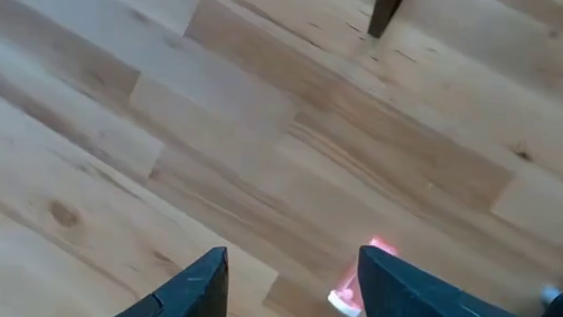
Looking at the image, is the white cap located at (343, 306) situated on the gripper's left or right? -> For the white cap located at (343, 306), it's right.
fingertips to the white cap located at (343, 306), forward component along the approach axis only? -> About 14.8 cm.
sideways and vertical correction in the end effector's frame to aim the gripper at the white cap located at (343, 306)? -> Move the gripper 5.2 cm right and 12.9 cm down.
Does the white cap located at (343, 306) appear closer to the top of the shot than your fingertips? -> No.
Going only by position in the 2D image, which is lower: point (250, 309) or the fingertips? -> In the 2D image, point (250, 309) appears lower than the fingertips.
